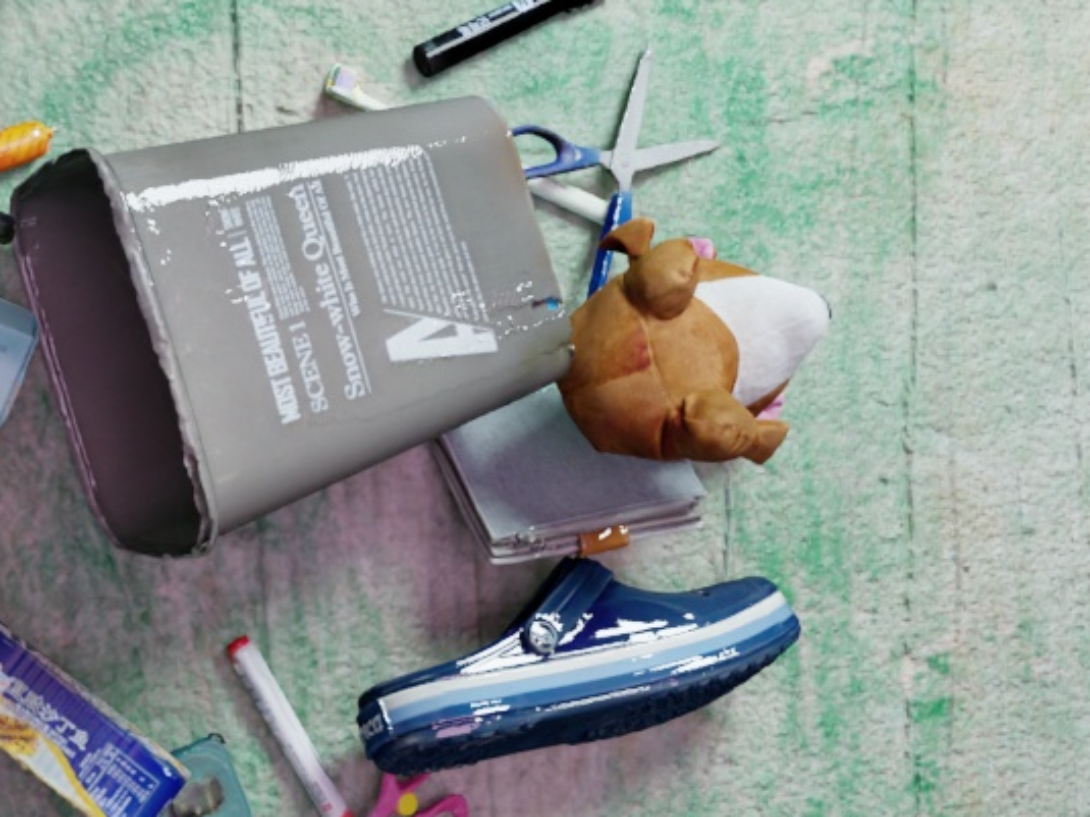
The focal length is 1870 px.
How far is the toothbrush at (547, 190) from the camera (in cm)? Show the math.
Opposite edges: (325, 75), (603, 219)
Real size across the view ≈ 17.6 cm
Size in the image = √((603 - 325)² + (219 - 75)²) = 313 px
Distance from the camera = focal length · real size / size in the image = 1870 · 17.6 / 313 = 105.2 cm
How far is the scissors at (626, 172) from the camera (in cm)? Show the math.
Opposite edges: (514, 135), (651, 55)
Real size across the view ≈ 9.0 cm
Size in the image = √((651 - 514)² + (135 - 55)²) = 159 px
Distance from the camera = focal length · real size / size in the image = 1870 · 9.0 / 159 = 105.8 cm
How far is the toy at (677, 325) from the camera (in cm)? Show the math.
Opposite edges: (571, 332), (787, 426)
Real size across the view ≈ 12.5 cm
Size in the image = √((787 - 571)² + (426 - 332)²) = 236 px
Distance from the camera = focal length · real size / size in the image = 1870 · 12.5 / 236 = 99.0 cm
